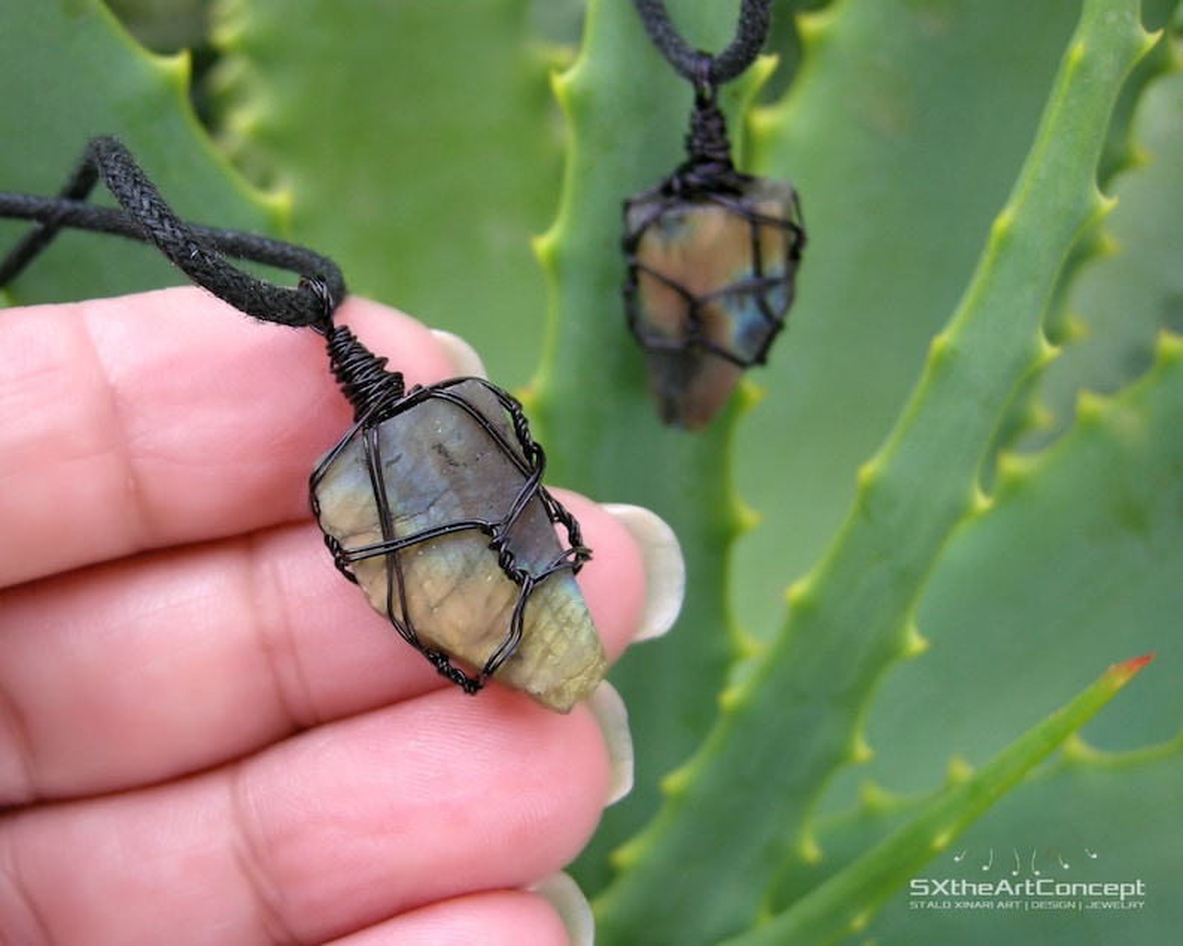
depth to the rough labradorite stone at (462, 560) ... 6.6 in
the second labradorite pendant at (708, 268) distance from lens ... 7.5 in
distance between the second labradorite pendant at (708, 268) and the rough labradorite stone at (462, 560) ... 1.7 in
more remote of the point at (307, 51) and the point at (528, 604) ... The point at (307, 51)
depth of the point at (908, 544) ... 7.2 in
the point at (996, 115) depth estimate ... 8.2 in
